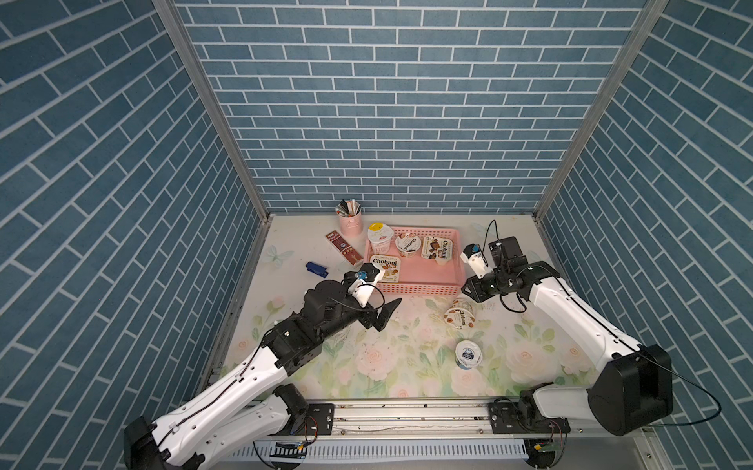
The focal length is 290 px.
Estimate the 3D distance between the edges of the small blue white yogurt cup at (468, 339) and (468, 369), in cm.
8.0
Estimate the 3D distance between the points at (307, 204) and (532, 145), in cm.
90.5
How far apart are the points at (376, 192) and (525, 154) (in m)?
0.58
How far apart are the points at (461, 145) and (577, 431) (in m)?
0.90
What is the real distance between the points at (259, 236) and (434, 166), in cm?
77.6
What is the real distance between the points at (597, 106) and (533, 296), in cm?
70.9
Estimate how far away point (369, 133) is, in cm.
98.0
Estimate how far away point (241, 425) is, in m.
0.55
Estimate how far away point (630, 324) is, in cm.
80.1
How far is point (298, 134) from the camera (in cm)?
98.5
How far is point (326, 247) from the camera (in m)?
1.12
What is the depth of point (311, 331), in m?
0.54
